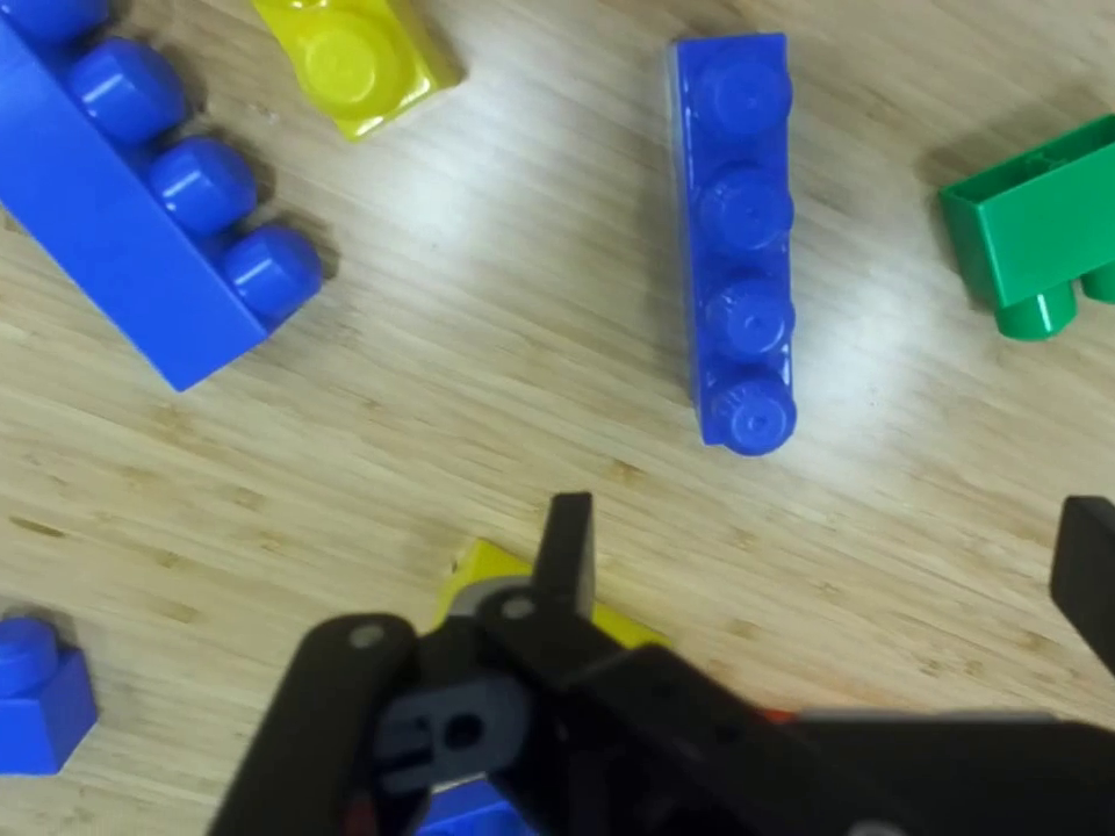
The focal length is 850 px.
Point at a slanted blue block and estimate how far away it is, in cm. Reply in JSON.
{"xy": [49, 114], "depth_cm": 24.3}
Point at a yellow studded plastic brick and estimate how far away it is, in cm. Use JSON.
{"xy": [374, 67], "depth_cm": 22.1}
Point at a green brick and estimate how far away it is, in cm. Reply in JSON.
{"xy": [1066, 216], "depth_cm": 27.0}
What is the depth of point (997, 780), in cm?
8.6
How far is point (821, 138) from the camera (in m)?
0.288
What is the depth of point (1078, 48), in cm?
28.2
